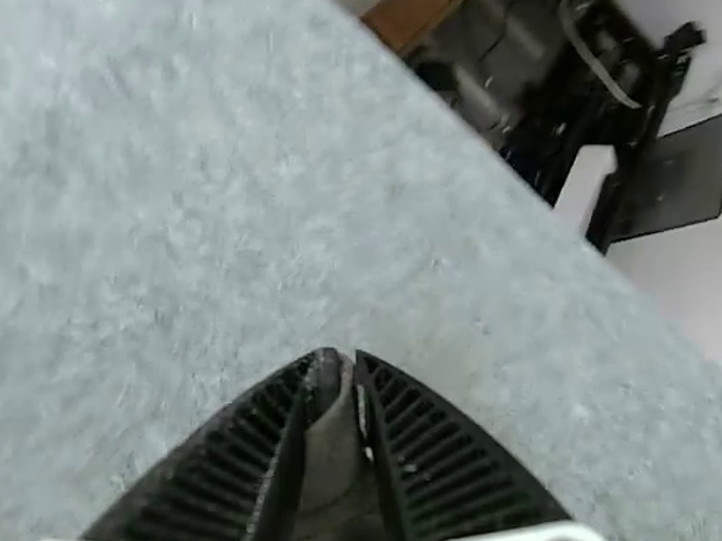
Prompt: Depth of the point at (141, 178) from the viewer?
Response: Around 31.4 cm.

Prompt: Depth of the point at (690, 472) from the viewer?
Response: Around 41.7 cm.

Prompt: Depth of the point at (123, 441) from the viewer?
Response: Around 28.7 cm.

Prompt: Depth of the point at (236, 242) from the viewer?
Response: Around 33.1 cm.

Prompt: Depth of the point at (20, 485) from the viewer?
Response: Around 26.5 cm.

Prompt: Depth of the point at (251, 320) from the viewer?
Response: Around 32.5 cm.

